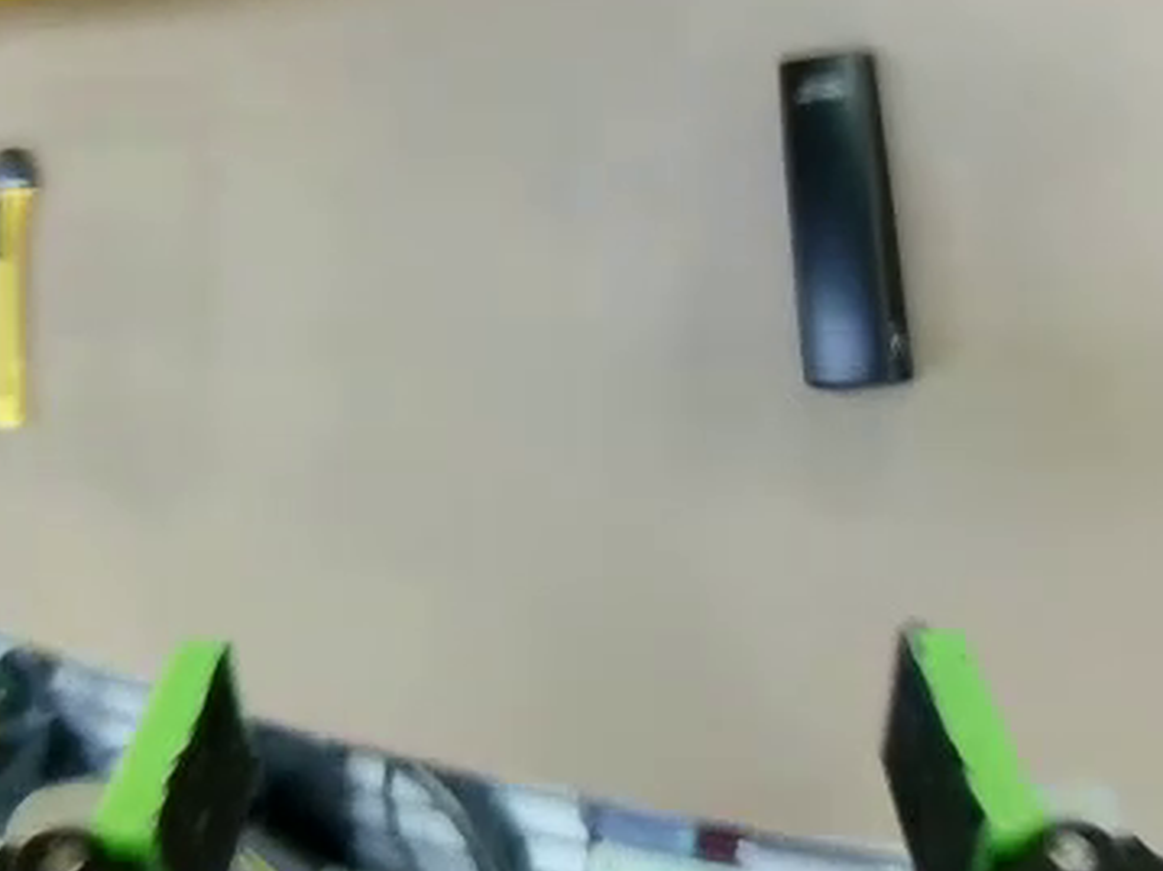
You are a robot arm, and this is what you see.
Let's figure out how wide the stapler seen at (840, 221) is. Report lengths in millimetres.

In reality, the stapler seen at (840, 221) is 35 mm wide.

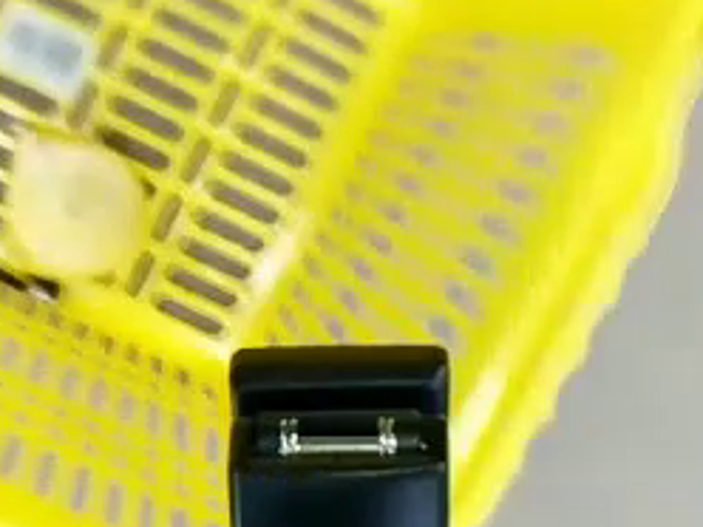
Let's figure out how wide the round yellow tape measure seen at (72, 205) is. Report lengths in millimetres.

In reality, the round yellow tape measure seen at (72, 205) is 58 mm wide.

